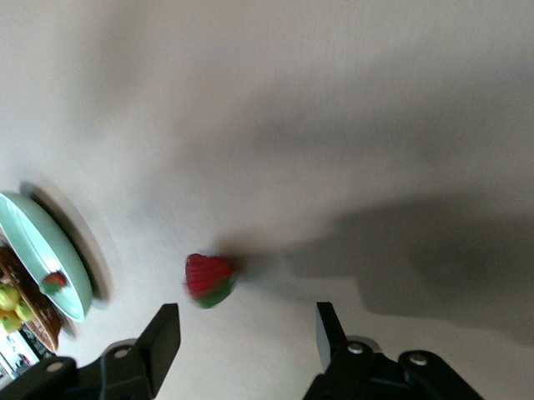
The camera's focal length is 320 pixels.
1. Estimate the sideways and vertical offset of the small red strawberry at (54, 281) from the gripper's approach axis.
left 284 millimeters; down 83 millimeters
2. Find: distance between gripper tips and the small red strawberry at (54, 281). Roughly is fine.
around 403 millimeters
